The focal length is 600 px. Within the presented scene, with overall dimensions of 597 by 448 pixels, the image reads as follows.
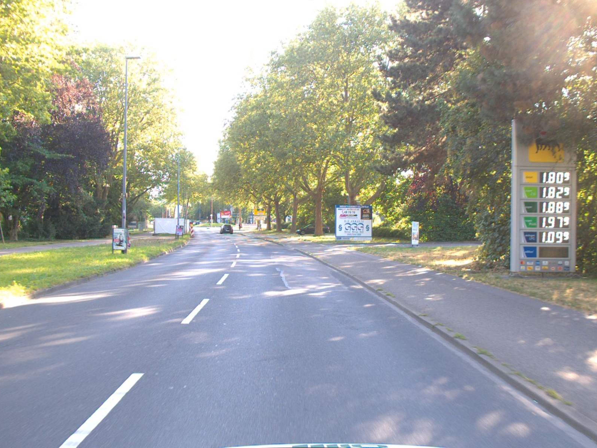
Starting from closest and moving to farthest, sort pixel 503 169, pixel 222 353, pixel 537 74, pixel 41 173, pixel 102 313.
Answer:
pixel 222 353 → pixel 102 313 → pixel 537 74 → pixel 503 169 → pixel 41 173

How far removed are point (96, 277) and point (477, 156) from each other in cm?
1189

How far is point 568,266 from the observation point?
1636 cm

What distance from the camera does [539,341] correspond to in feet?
25.8

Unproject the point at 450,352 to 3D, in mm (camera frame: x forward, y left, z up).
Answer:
(7479, -1898, -1521)

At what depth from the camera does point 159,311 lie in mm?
10644

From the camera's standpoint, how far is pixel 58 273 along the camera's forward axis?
55.0ft

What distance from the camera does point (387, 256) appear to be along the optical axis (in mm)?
28073

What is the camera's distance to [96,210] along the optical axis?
56543 millimetres

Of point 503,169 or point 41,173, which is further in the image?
point 41,173

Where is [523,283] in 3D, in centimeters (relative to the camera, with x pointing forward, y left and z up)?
(1430, -537, -135)

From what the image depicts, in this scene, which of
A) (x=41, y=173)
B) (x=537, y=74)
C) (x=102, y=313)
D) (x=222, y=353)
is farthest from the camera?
(x=41, y=173)

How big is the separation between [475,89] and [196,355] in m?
10.1

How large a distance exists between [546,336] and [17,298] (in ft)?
32.2

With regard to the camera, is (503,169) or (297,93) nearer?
(503,169)

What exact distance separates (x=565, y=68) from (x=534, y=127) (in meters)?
2.85

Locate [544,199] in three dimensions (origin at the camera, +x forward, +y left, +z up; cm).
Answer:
(1553, -638, 61)

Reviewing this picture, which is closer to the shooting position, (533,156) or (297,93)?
(533,156)

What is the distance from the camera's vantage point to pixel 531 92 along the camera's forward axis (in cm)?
1413

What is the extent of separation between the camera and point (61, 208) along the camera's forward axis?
46.4 m

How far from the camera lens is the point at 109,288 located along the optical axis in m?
14.8

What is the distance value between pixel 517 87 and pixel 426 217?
30.4 metres

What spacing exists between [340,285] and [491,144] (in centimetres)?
775
